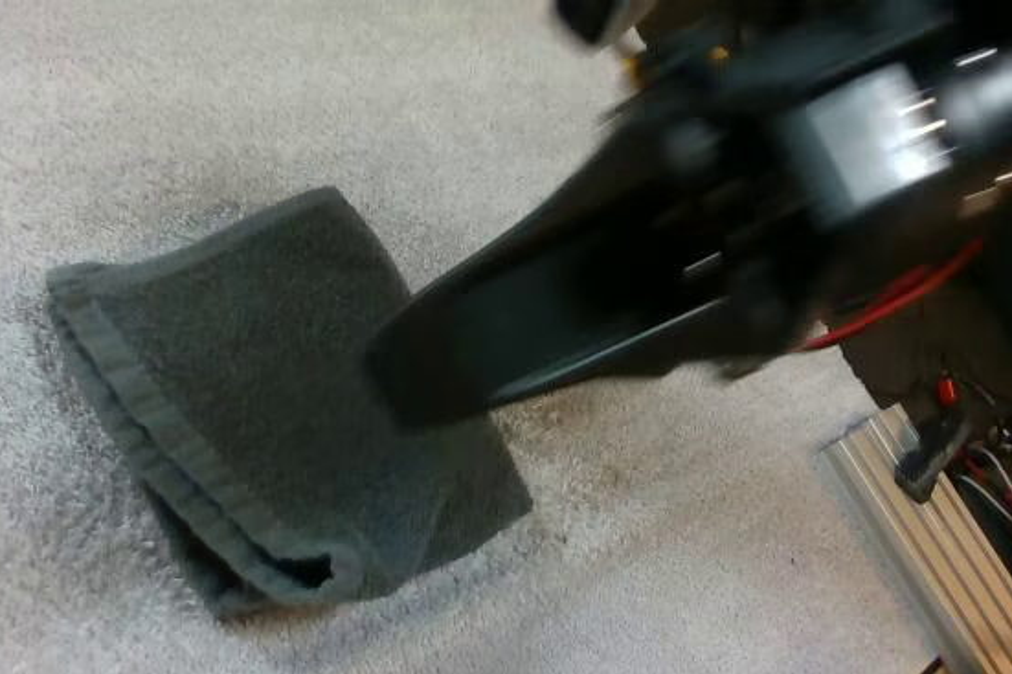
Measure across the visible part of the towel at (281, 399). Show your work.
Actual size ≈ 14.4 cm
Edges: (194, 245), (390, 592)
Apparent size = √((390 - 194)² + (592 - 245)²) = 399 px
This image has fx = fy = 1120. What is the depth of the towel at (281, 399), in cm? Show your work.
Depth = focal length × actual size / apparent size = 1120 × 14.4 / 399 = 40.4 cm
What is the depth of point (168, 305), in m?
0.385
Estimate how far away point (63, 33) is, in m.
0.425
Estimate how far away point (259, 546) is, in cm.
36.0
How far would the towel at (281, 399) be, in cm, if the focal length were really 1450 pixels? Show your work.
Depth = focal length × actual size / apparent size = 1450 × 14.4 / 399 = 52.3 cm
